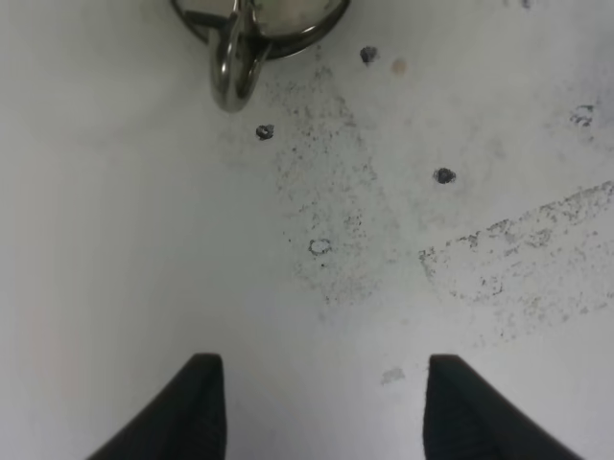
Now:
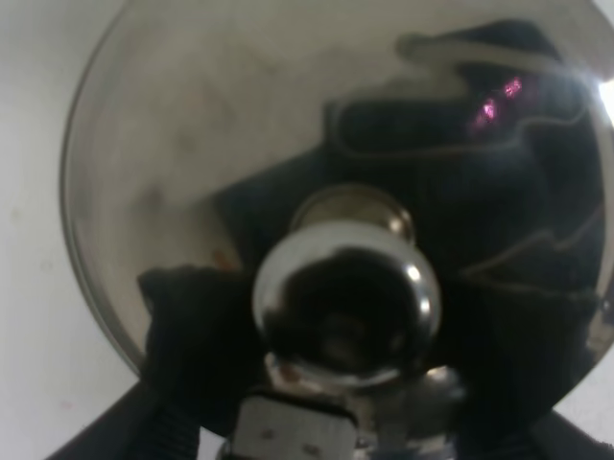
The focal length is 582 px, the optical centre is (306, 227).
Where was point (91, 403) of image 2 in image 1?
[116, 143]
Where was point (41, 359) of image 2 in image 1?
[87, 112]
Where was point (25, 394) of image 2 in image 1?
[74, 137]
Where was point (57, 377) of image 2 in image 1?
[96, 124]
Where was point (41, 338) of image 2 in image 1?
[88, 97]
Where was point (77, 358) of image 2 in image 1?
[109, 111]
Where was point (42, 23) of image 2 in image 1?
out of view
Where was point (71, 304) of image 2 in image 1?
[108, 73]
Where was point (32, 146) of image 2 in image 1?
out of view
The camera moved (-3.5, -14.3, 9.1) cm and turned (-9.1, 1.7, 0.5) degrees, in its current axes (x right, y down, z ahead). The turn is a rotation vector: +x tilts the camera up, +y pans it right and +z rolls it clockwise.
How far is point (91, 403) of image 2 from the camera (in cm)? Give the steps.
Match in image 1: (116, 143)
Lens distortion: small
With the camera's turn undone = (116, 143) rotated by (9.1, -1.7, -0.5) degrees = (88, 46)
Shift in y = 46 - 403 = -357 px
Pixels from centre = 46 - 227 = -181 px
Depth = (focal length × move down - pixels from centre × move ahead) / shift = (582 × (-14.3) - (-181) × 9.1) / (-357) = (-8322.6 - (-1647.1)) / (-357) = -6675.5 / (-357) = 18.7 cm
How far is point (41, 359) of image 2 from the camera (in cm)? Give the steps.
Match in image 1: (87, 112)
Lens distortion: small
With the camera's turn undone = (87, 112) rotated by (9.1, -1.7, -0.5) degrees = (55, 12)
Shift in y = 12 - 359 = -347 px
Pixels from centre = 12 - 227 = -215 px
Depth = (focal length × move down - pixels from centre × move ahead) / shift = (582 × (-14.3) - (-215) × 9.1) / (-347) = (-8322.6 - (-1956.5)) / (-347) = -6366.1 / (-347) = 18.3 cm
